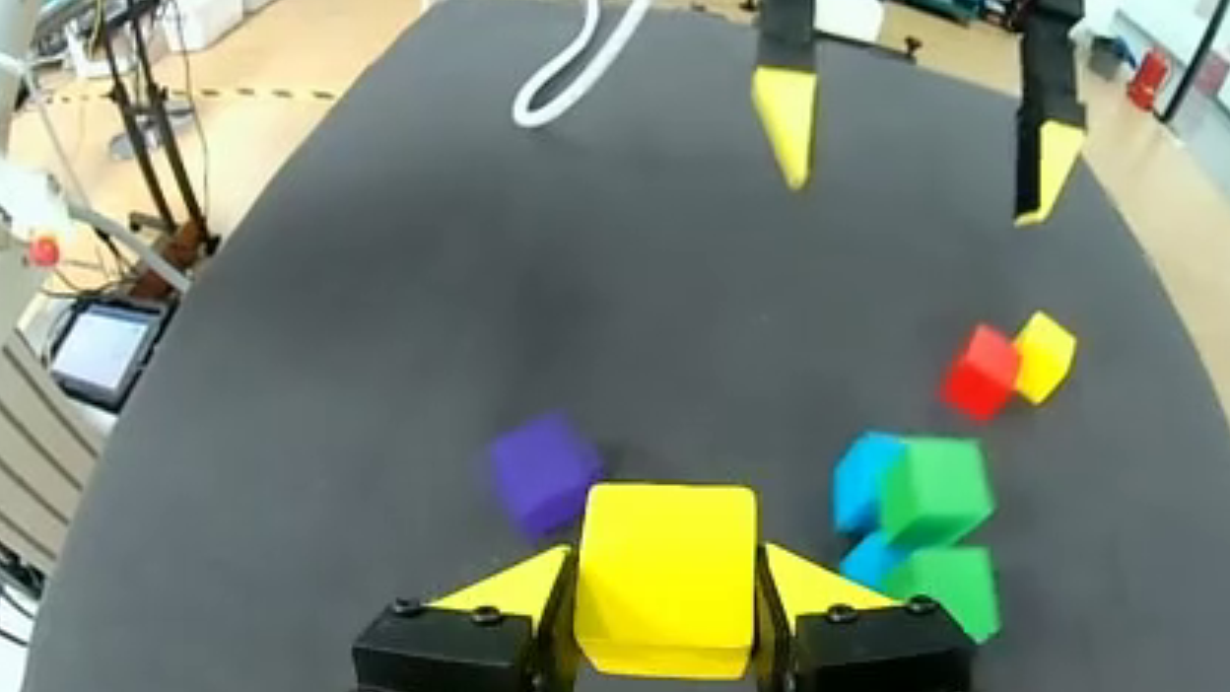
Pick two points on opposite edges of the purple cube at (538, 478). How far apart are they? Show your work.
Physical span: about 3.8 cm
Edges: (500, 497), (596, 450)
Span in pixels = sqrt((596 - 500)^2 + (497 - 450)^2) = 107 px
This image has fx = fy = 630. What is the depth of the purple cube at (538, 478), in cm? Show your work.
Depth = focal length * physical span / span in pixels = 630 * 3.8 / 107 = 22.4 cm
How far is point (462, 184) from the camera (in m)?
0.35
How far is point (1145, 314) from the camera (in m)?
0.39
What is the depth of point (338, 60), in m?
1.90
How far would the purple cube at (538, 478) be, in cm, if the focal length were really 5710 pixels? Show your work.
Depth = focal length * physical span / span in pixels = 5710 * 3.8 / 107 = 202.8 cm
